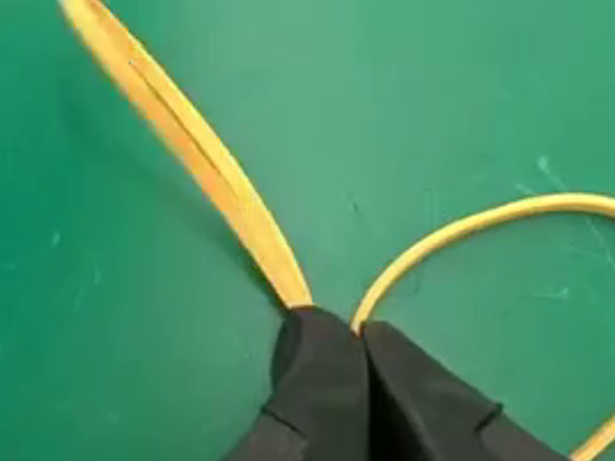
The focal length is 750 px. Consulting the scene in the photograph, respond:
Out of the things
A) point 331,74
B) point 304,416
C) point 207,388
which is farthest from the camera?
point 331,74

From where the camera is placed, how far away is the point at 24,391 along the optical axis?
0.302 feet

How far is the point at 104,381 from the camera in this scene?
94 mm

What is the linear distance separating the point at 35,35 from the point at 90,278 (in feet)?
0.135

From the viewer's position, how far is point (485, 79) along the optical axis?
0.119 meters

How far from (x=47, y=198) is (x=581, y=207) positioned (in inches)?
3.01

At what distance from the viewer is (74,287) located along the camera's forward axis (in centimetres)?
9.8

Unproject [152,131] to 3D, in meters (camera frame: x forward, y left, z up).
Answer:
(0.108, 0.023, 0.014)

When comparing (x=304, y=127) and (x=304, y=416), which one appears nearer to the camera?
(x=304, y=416)

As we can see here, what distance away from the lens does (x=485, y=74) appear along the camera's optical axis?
11.9cm

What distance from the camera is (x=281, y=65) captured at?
0.379 feet

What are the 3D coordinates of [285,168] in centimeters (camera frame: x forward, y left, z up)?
(10.9, 0.3, 0.9)

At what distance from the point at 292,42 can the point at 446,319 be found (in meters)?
0.049

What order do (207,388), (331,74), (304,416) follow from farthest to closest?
(331,74), (207,388), (304,416)

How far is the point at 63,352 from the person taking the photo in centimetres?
9.5

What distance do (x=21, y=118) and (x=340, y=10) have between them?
2.07 inches

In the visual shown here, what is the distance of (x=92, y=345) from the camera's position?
0.095m

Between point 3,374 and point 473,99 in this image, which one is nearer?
point 3,374

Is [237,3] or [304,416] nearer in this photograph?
[304,416]

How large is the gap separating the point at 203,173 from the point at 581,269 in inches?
2.18

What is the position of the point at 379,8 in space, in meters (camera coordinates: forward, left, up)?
(0.122, -0.012, 0.036)

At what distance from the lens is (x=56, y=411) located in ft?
0.301
